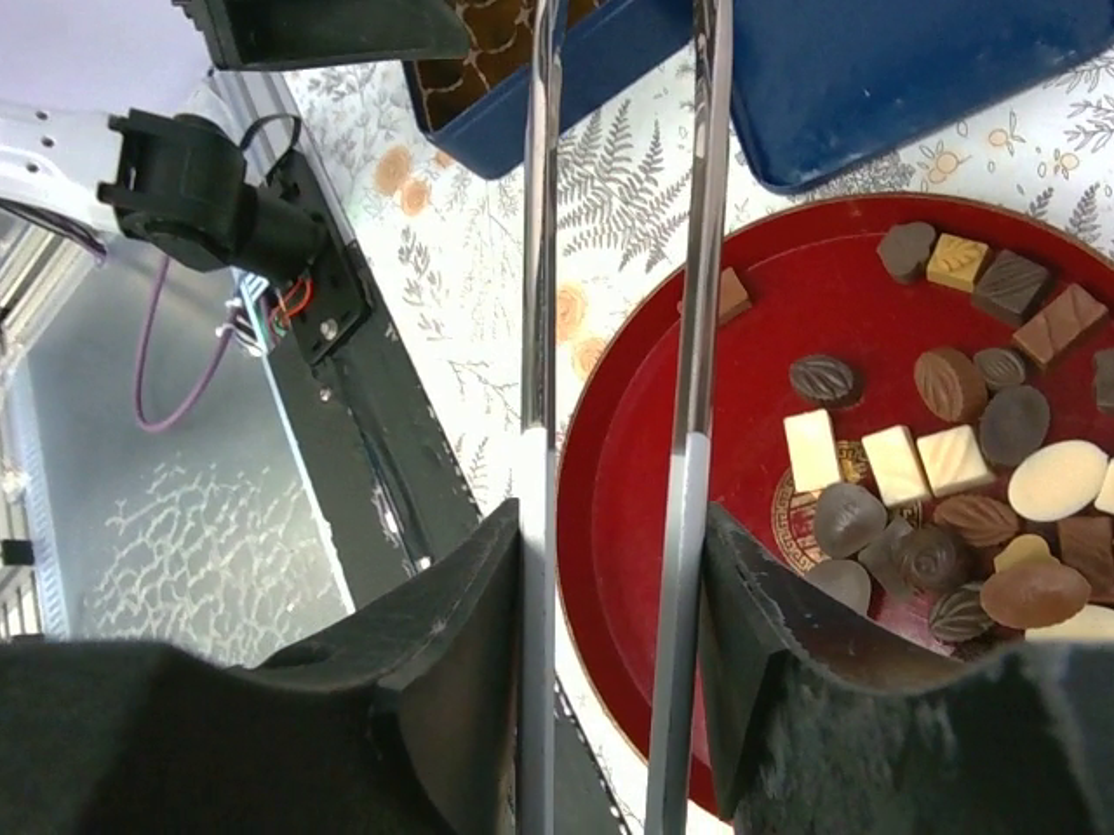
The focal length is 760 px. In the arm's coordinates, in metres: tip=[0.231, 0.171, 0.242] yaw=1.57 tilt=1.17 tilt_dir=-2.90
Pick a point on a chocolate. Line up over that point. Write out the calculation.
Chocolate: at (1073, 313)
Spot straight below the gripper: (861, 564)
Offset right in the picture ≈ 0.093 m
Offset up in the picture ≈ 0.100 m
Picture right, in the arm's axes = (cos(yaw), sin(yaw)) = (cos(1.57), sin(1.57)) = (0.001, 1.000)
Picture up, in the arm's axes = (-sin(yaw), cos(yaw)) = (-1.000, 0.001)
Move = offset right × picture right + offset up × picture up = 0.093 × (0.001, 1.000) + 0.100 × (-1.000, 0.001) = (-0.100, 0.093) m
New position = tip + move = (0.231, 0.171) + (-0.100, 0.093) = (0.131, 0.264) m
Length of the move = √((-0.100)² + 0.093²) = 0.137 m
Lined up before moving (within 0.02 m)? 0.137 ≥ 0.02, so no
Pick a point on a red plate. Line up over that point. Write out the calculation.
Red plate: at (832, 308)
Spot straight below the gripper: (861, 564)
Offset right in the picture ≈ -0.008 m
Offset up in the picture ≈ 0.128 m
Picture right, in the arm's axes = (cos(yaw), sin(yaw)) = (cos(1.57), sin(1.57)) = (0.001, 1.000)
Picture up, in the arm's axes = (-sin(yaw), cos(yaw)) = (-1.000, 0.001)
Move = offset right × picture right + offset up × picture up = -0.008 × (0.001, 1.000) + 0.128 × (-1.000, 0.001) = (-0.128, -0.008) m
New position = tip + move = (0.231, 0.171) + (-0.128, -0.008) = (0.103, 0.163) m
Length of the move = √((-0.128)² + (-0.008)²) = 0.128 m
Lined up before moving (within 0.02 m)? 0.128 ≥ 0.02, so no
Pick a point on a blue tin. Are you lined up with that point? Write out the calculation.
Blue tin: at (632, 33)
Spot straight below the gripper: (861, 564)
Offset right in the picture ≈ -0.103 m
Offset up in the picture ≈ 0.307 m
Picture right, in the arm's axes = (cos(yaw), sin(yaw)) = (cos(1.57), sin(1.57)) = (0.001, 1.000)
Picture up, in the arm's axes = (-sin(yaw), cos(yaw)) = (-1.000, 0.001)
Move = offset right × picture right + offset up × picture up = -0.103 × (0.001, 1.000) + 0.307 × (-1.000, 0.001) = (-0.307, -0.103) m
New position = tip + move = (0.231, 0.171) + (-0.307, -0.103) = (-0.076, 0.068) m
Length of the move = √((-0.307)² + (-0.103)²) = 0.324 m
Lined up (within 0.02 m)? 0.324 ≥ 0.02, so no
